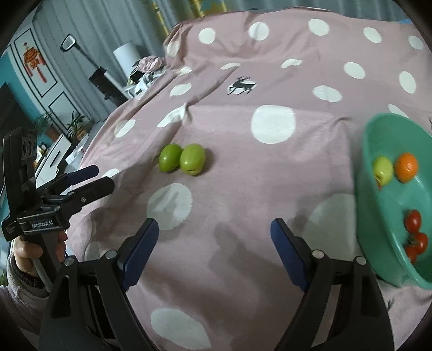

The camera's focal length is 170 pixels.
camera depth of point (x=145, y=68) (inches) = 24
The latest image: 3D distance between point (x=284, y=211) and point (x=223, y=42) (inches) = 23
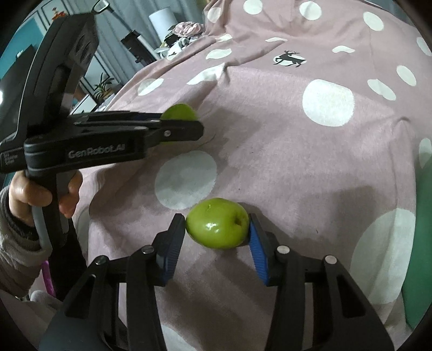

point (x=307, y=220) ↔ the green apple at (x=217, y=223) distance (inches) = 3
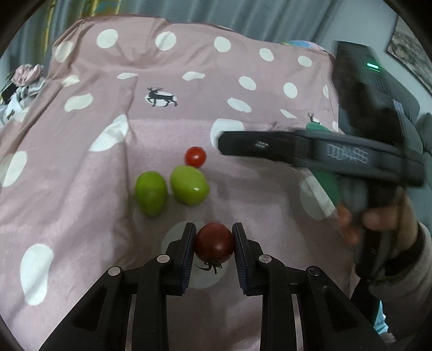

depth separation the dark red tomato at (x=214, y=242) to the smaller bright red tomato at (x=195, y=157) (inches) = 4
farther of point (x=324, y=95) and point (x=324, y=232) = point (x=324, y=95)
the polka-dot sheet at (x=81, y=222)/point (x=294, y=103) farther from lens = point (x=294, y=103)
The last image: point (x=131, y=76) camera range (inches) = 14
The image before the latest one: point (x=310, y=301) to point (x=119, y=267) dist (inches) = 5
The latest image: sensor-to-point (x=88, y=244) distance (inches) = 4
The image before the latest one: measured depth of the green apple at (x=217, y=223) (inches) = 4
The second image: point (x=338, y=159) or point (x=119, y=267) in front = point (x=119, y=267)
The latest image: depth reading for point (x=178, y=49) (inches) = 15
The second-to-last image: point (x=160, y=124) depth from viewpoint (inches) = 4
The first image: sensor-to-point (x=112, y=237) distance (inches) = 7
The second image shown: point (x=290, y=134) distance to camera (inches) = 6
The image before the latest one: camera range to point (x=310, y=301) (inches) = 3
